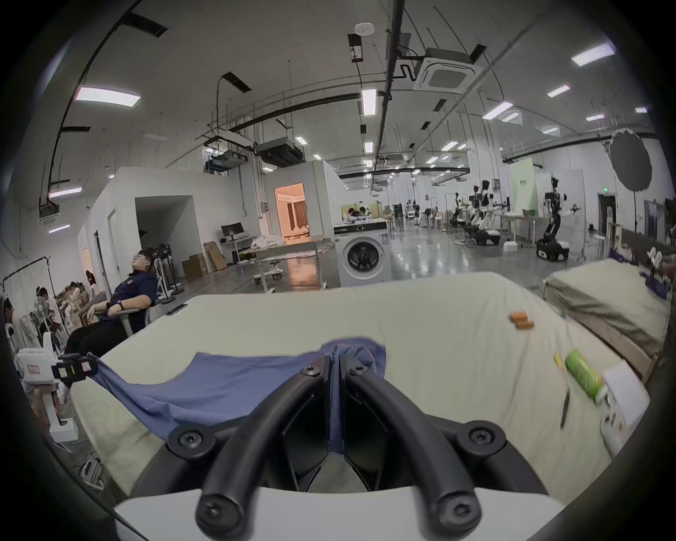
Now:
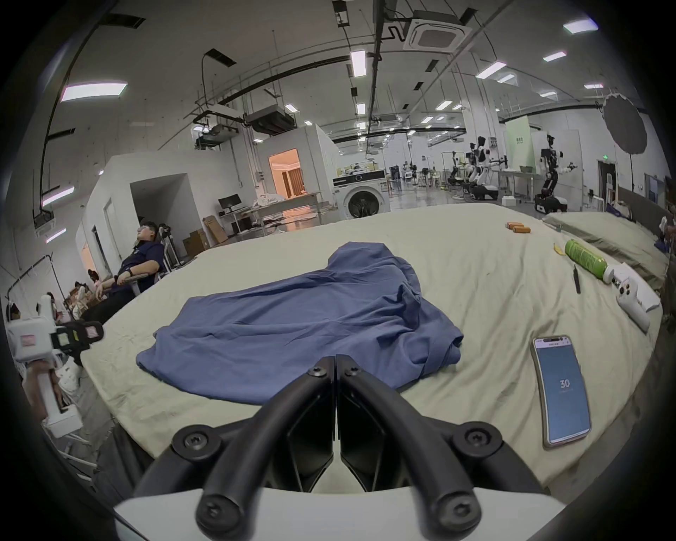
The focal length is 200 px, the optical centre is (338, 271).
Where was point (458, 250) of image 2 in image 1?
[451, 367]
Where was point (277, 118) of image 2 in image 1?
[286, 151]
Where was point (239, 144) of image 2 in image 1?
[247, 172]
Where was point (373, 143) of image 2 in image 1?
[378, 181]
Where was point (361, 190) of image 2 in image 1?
[361, 240]
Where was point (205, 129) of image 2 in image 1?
[216, 152]
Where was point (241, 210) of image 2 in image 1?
[243, 240]
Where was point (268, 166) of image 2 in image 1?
[274, 197]
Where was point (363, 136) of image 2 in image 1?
[369, 173]
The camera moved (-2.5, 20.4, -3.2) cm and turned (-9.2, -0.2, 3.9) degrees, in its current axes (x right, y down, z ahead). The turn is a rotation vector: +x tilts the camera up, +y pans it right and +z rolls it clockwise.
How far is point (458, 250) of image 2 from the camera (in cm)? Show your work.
Match in image 1: (451, 367)
Lens distortion: too large to triangulate
Depth by eye: about 47.3 cm
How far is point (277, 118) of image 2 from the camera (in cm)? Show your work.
Match in image 1: (286, 151)
Lens distortion: too large to triangulate
Depth by eye: about 474.0 cm
